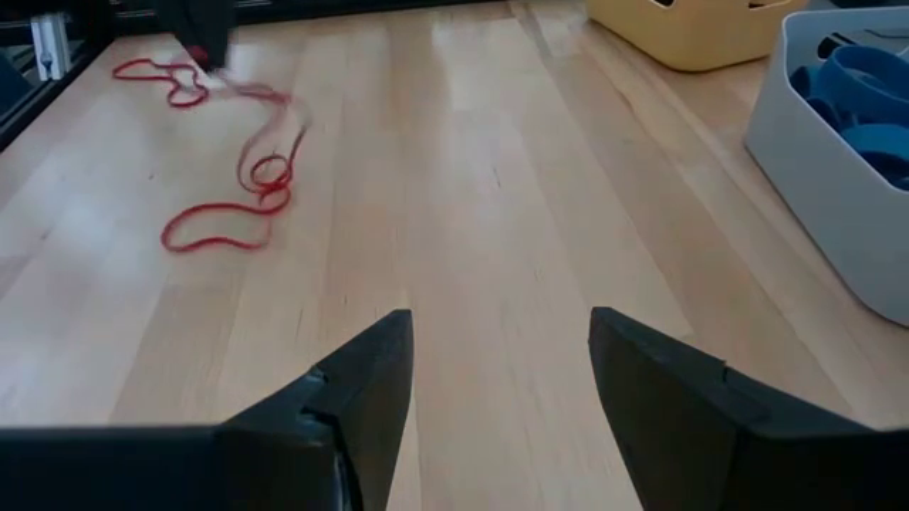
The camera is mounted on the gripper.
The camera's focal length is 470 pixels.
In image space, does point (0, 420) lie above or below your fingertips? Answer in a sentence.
In the picture, point (0, 420) is below the fingertips.
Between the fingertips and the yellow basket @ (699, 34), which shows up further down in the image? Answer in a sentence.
The fingertips are further down in the image.
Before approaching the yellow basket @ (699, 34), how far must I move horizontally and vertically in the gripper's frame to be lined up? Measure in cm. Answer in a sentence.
In the gripper's own frame, pointing the fingers straight at the yellow basket @ (699, 34) calls for a shift of 19.0 cm to the right and 9.4 cm up.
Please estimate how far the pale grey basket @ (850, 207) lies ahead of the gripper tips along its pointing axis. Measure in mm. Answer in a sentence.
To be level with the pale grey basket @ (850, 207), the gripper must still advance 132 mm.
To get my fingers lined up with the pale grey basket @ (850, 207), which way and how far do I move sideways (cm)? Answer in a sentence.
The arm's lateral step to align the jaws with the pale grey basket @ (850, 207) is 19.0 cm to the right.
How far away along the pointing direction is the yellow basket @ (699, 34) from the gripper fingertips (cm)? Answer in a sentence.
Ignoring sideways offset, the yellow basket @ (699, 34) is ahead of the fingertips along the tool axis by 32.3 cm.
